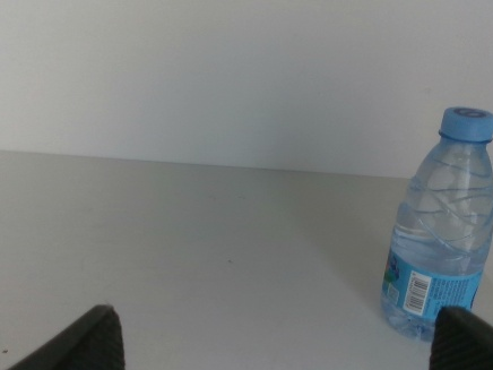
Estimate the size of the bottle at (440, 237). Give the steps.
Actual size ≈ 16.4 cm
Opposite edges: (416, 337), (473, 109)
Size in the image = √((473 - 416)² + (337 - 109)²) = 235 px
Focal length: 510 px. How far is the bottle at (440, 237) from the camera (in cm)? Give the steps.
Distance from the camera = focal length · actual size / size in the image = 510 · 16.4 / 235 = 35.6 cm
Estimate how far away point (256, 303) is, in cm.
40.7
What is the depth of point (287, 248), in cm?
48.5
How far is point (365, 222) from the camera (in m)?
0.54
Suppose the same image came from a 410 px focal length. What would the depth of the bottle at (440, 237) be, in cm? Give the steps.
Distance from the camera = focal length · actual size / size in the image = 410 · 16.4 / 235 = 28.6 cm
